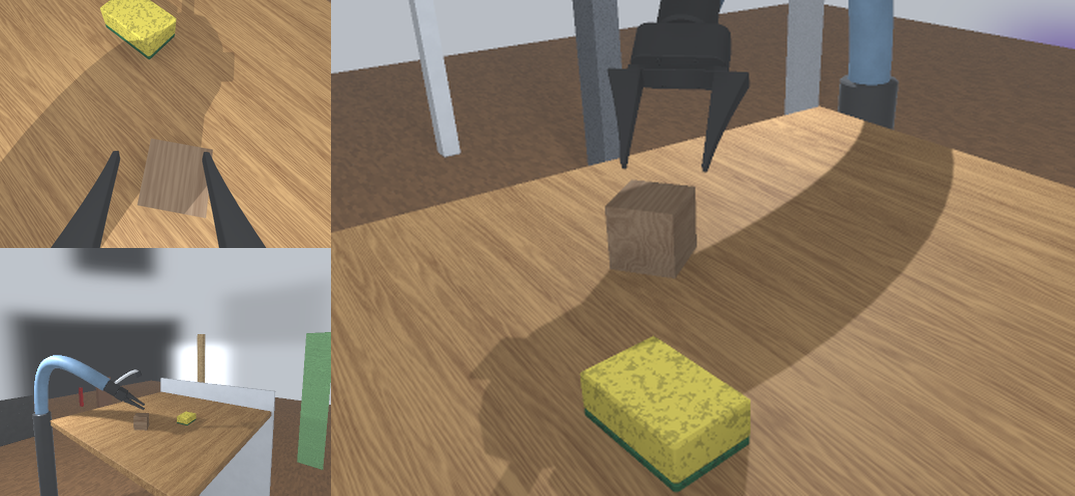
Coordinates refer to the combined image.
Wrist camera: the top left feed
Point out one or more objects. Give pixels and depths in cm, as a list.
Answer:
- sponge [140, 24]: 26.0 cm
- cube [175, 179]: 17.3 cm

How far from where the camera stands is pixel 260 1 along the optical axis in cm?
32.9

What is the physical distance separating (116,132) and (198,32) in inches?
8.19

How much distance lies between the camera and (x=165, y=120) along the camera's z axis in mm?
256

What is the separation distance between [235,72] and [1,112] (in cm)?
33.8

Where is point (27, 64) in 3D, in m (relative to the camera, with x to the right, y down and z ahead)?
(-0.205, -0.088, 0.276)

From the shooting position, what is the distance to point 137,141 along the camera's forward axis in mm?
246

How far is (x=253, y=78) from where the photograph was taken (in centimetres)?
28.0

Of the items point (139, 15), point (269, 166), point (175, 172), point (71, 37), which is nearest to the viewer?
point (175, 172)

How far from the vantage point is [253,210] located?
225 millimetres

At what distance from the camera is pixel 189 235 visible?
0.705 feet

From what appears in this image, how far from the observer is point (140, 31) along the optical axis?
0.842 ft

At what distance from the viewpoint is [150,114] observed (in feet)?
0.847

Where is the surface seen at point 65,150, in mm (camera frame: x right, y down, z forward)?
(-129, 34, 240)

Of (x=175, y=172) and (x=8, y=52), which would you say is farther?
(x=8, y=52)

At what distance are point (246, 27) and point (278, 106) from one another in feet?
0.480

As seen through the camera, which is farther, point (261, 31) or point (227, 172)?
point (261, 31)

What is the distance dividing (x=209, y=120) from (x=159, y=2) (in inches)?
8.93
